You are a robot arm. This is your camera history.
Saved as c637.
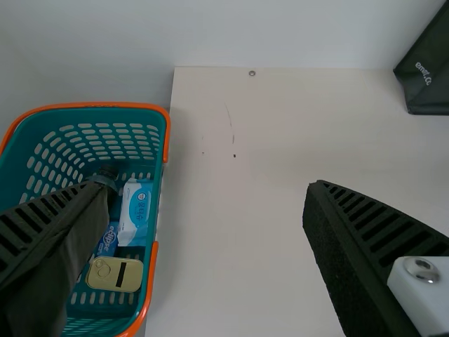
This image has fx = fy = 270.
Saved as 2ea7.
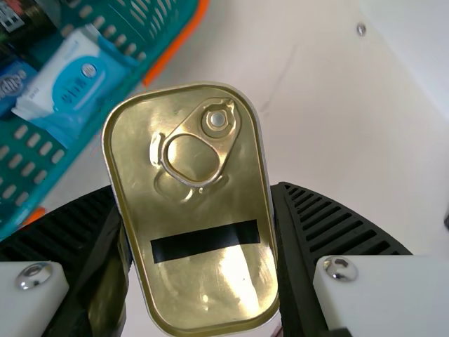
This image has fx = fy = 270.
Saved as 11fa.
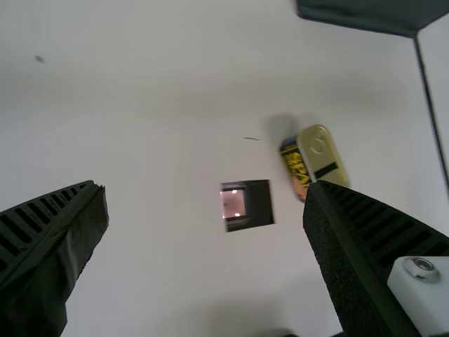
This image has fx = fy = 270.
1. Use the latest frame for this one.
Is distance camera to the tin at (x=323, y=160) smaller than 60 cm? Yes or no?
yes
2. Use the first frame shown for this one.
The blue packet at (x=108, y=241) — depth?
Roughly 54.3 cm from the viewpoint.
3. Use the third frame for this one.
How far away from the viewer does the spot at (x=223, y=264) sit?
The spot at (x=223, y=264) sits about 33.0 cm away.
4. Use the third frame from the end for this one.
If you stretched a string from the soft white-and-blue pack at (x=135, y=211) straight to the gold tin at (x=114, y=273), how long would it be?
That's roughly 11.9 cm.
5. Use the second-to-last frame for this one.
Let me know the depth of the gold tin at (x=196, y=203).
It's roughly 10.2 cm from the lens.
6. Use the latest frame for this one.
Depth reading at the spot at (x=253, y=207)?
35.7 cm.
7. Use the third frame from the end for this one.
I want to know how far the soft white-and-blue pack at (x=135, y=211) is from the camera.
Looks like 54.4 cm.
